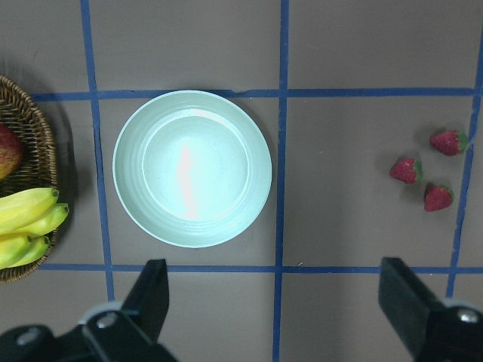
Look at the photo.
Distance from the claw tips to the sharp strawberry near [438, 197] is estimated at 354 millimeters.
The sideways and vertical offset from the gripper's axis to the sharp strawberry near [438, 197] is 217 millimeters right and 40 millimeters down.
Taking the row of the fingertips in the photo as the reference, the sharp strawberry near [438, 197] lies above it.
